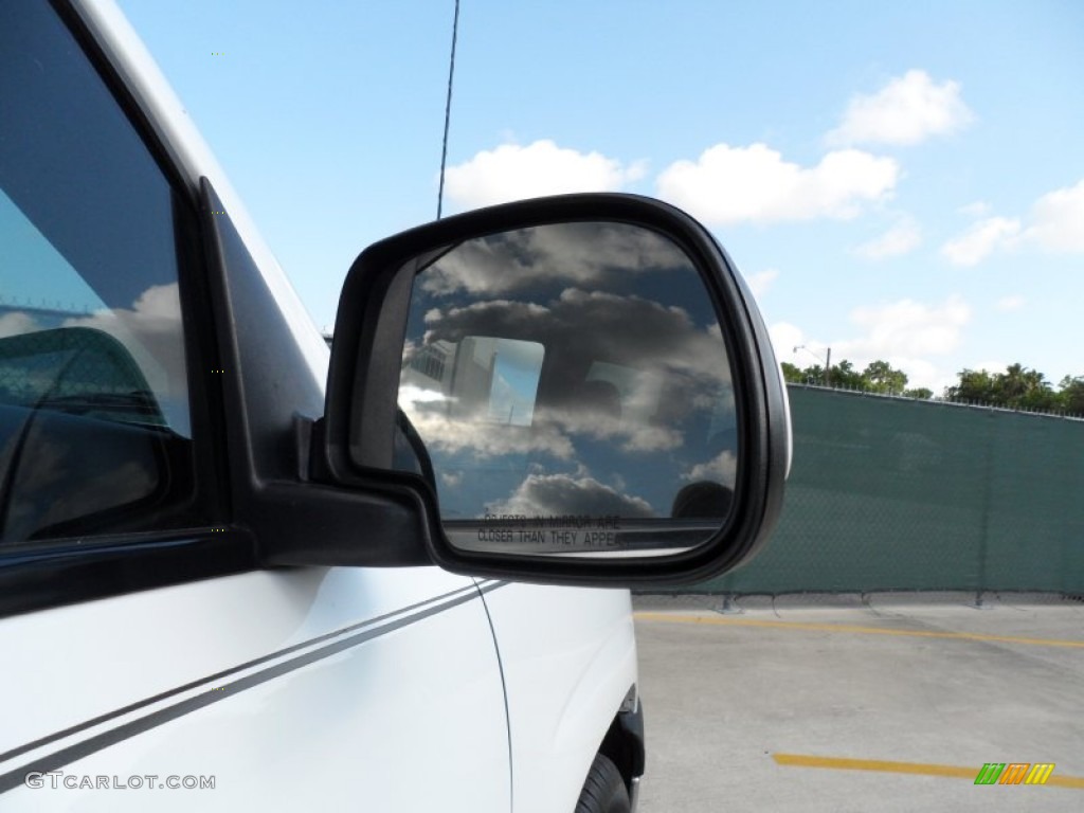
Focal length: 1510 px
Which is closer: the mirror glass at 570,392, point 252,662? Return JSON.
Answer:
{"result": "point 252,662"}
depth from camera for point 604,432
In m, please. Return JSON.
Answer:
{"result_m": 0.866}
Distance from the mirror glass at 570,392 to the black mirror housing at 559,393 in m? Return JSON.
Answer:
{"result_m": 0.006}
Find the depth of the black mirror housing. In m, please. Return JSON.
Answer:
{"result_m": 0.866}
What's the camera depth reading for point 468,347 in m? Return JSON.
Answer:
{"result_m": 0.882}
point 583,371 further than 0.36 metres from cam
Return JSON.
Answer:
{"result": true}
